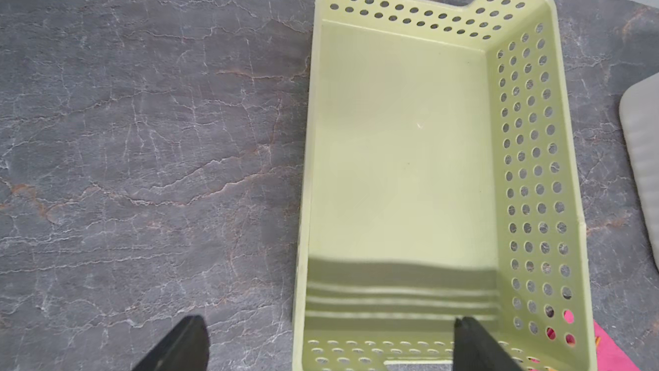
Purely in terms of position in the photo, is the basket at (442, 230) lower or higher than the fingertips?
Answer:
Higher
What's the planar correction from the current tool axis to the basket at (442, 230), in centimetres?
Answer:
Right: 10.9 centimetres, then down: 11.5 centimetres
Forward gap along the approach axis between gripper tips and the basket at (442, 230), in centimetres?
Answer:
18.1 centimetres
